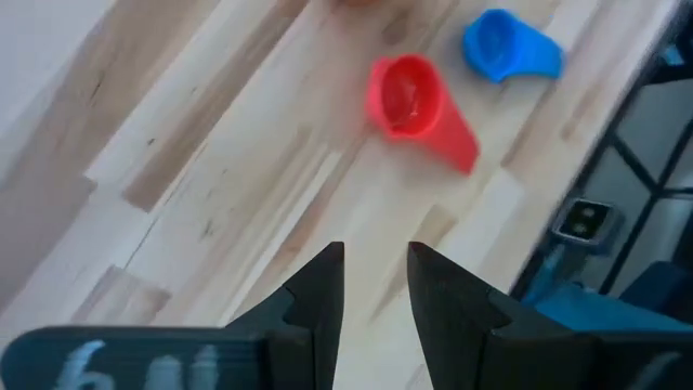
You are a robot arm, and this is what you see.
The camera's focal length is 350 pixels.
Horizontally, the red cup at (413, 108) is offset from the gripper to the right.
Looking down the gripper's axis, the fingertips are behind the red cup at (413, 108) by 20 cm.
The forward distance from the fingertips along the tool axis to the blue cup at (509, 50) is 24 cm.
In the wrist camera frame, the gripper points at the blue cup at (509, 50) by going up.
Seen from the wrist camera, the blue cup at (509, 50) is offset from the fingertips by 13 cm right.
